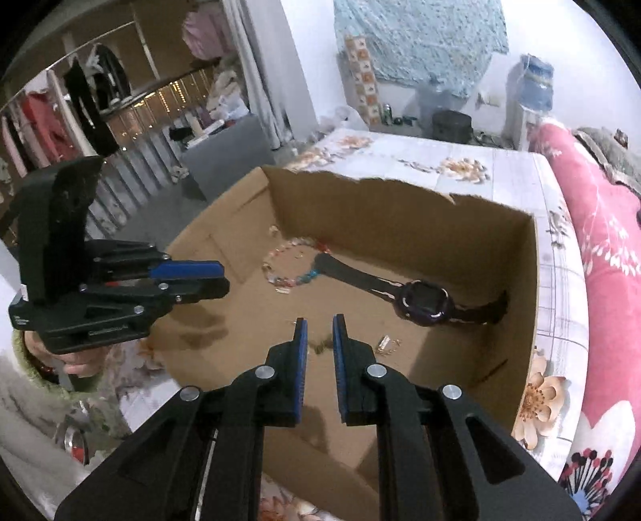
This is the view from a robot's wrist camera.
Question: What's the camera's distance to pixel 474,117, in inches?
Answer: The camera is 52.7in from pixel 474,117.

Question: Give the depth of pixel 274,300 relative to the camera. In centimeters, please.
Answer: Somewhere near 28.1cm.

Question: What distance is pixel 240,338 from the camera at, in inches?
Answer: 10.2in, roughly.

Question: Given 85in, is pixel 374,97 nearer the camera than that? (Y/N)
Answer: Y.

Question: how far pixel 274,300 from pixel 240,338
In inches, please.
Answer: It comes to 2.3in.

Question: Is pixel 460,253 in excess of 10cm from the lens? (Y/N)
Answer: Y.

